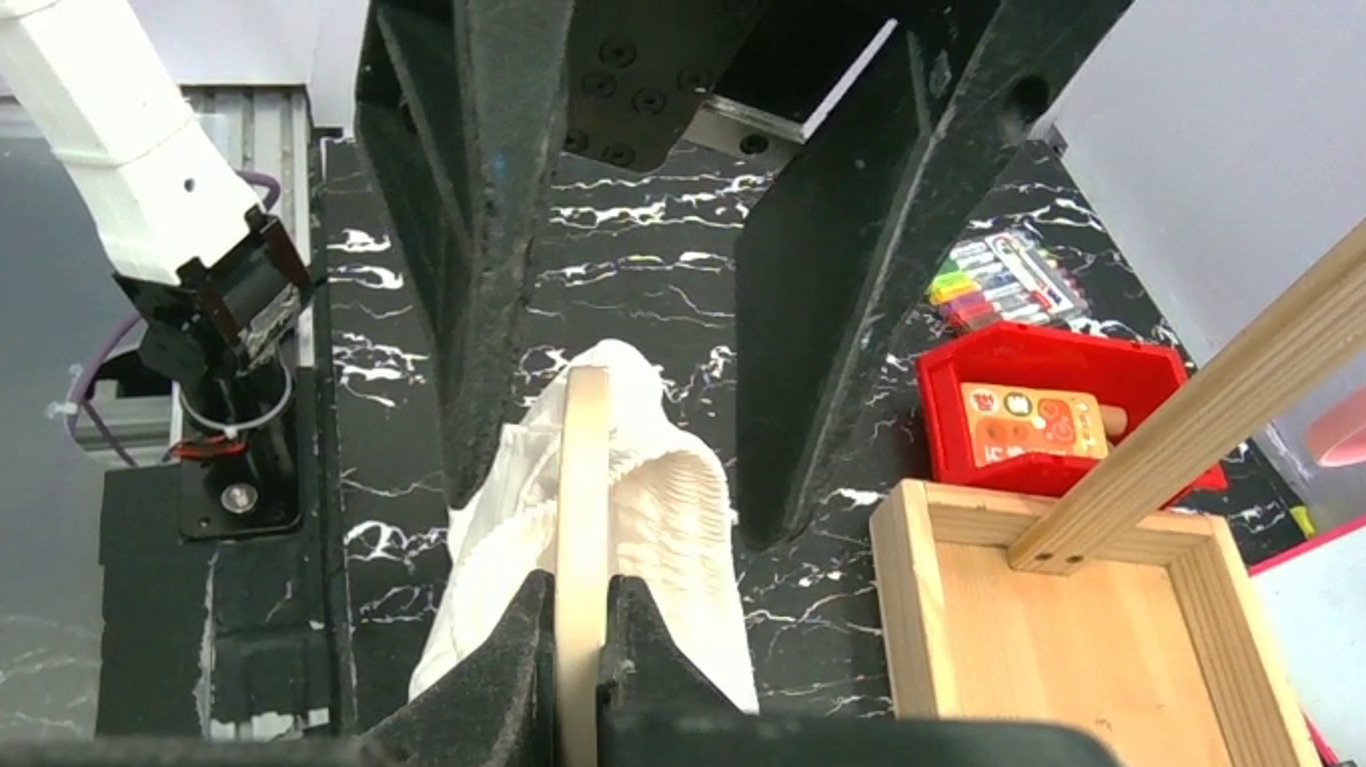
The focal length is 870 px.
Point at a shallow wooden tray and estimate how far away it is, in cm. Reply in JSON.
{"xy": [1064, 661], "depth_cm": 55.6}
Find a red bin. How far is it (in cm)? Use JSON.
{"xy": [1048, 409], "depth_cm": 63.0}
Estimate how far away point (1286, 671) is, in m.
0.559
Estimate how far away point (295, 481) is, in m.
0.535
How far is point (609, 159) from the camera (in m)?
0.175
